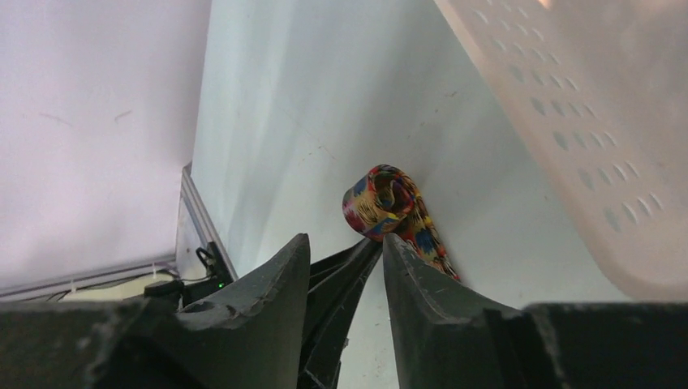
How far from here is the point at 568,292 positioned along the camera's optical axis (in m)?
0.19

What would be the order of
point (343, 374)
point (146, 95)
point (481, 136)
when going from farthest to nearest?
1. point (146, 95)
2. point (343, 374)
3. point (481, 136)

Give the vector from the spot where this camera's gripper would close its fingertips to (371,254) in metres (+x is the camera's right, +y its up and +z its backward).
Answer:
(0.019, -0.027, -0.110)

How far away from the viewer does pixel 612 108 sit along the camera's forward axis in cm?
16.3

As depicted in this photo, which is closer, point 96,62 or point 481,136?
point 481,136

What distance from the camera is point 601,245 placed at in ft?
0.34

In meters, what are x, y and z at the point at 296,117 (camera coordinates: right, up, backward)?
(-0.055, 0.084, -0.382)

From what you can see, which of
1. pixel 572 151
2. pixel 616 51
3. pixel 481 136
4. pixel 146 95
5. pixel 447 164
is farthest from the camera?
pixel 146 95

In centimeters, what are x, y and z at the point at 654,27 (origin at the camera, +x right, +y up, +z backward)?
(13.2, 7.2, -14.9)

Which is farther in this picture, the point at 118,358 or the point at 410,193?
the point at 410,193

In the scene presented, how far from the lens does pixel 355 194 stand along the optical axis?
249mm

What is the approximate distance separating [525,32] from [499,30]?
42 mm

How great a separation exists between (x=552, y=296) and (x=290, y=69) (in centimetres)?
32.4

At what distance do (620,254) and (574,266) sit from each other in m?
0.09

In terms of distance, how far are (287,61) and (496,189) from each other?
0.27 m

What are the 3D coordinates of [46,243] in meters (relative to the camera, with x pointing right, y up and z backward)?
(-0.607, -0.098, -0.697)

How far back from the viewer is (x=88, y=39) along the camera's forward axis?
523 millimetres

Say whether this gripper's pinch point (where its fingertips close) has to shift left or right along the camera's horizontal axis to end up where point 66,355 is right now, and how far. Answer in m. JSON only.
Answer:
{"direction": "left", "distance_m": 0.024}

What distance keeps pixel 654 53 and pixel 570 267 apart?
10.6 centimetres

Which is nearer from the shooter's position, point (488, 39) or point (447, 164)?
point (488, 39)

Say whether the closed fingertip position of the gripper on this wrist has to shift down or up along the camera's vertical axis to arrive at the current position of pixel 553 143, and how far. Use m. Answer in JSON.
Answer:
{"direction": "up", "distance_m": 0.036}

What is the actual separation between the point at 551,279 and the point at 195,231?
683 millimetres

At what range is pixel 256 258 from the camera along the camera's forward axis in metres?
0.50

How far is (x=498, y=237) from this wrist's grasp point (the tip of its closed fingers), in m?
0.12

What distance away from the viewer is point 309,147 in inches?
14.45

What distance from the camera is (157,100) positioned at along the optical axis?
64.0cm

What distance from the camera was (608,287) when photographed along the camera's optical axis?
171 mm
